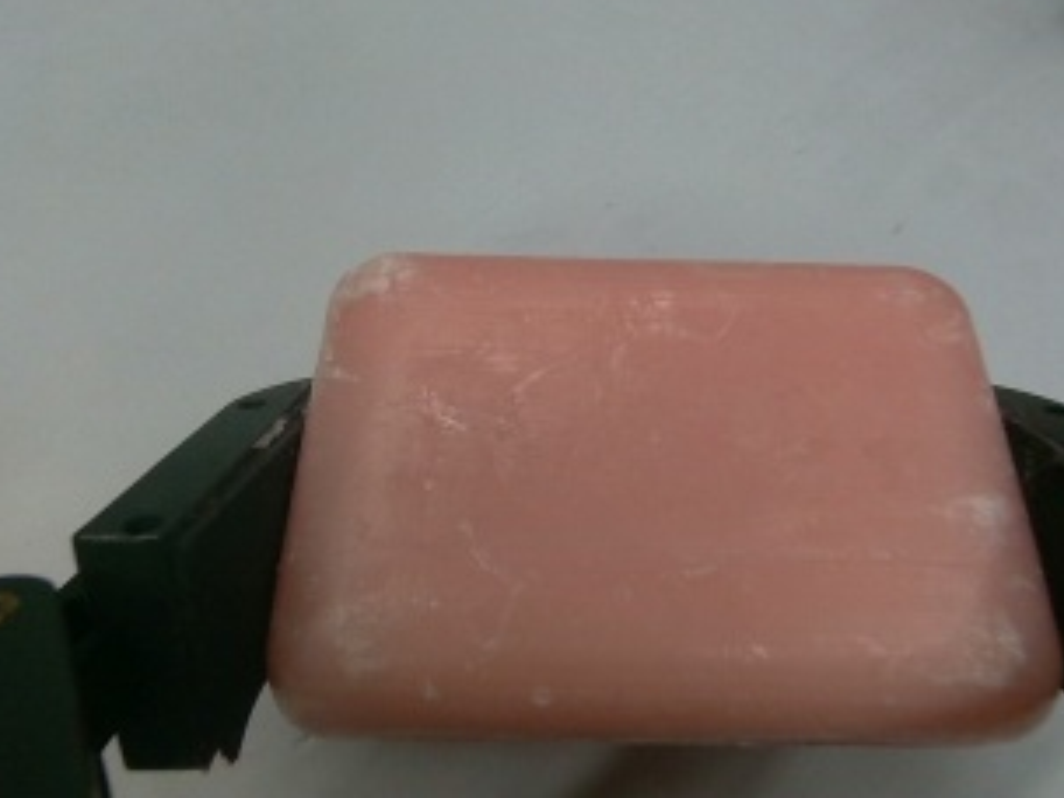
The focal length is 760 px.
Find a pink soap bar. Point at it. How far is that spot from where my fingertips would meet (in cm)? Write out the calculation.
Where the fingertips would meet: at (628, 428), depth ~ 11.4 cm
Pink soap bar: at (659, 519), depth ~ 7.3 cm
Forward = object depth - fingertip depth = 7.3 - 11.4 = -4.1 cm
Right of the fingertips ~ 0.0 cm
Down from the fingertips ~ 0.6 cm
Total distance = sqrt(forward**2 + right**2 + down**2) = sqrt((-4.1)**2 + 0.0**2 + 0.6**2) = 4.1 cm
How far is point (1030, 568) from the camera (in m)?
0.07
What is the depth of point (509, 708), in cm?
6.7
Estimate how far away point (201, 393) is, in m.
0.14
